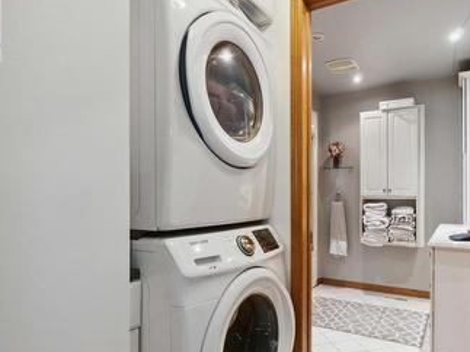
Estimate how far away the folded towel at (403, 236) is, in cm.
366.0
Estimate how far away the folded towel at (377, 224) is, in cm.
378.9
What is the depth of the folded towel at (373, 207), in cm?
382.4
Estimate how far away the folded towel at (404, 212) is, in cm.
366.1
